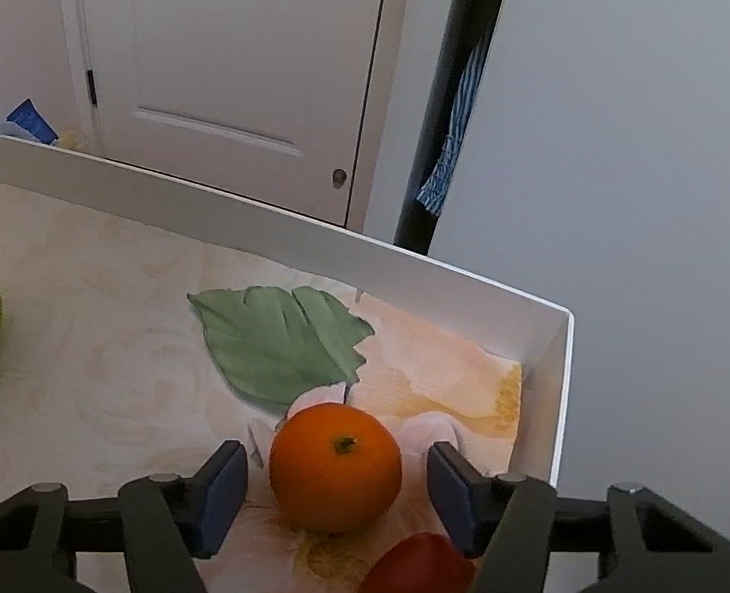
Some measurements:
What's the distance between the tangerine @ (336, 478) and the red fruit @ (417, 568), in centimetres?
~3.3 cm

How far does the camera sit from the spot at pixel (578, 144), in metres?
~0.210 m

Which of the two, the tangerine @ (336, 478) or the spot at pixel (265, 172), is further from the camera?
the spot at pixel (265, 172)

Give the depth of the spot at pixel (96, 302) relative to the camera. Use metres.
~0.193 m

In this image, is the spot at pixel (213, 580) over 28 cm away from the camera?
no

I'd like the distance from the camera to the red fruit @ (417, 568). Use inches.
~4.9 in

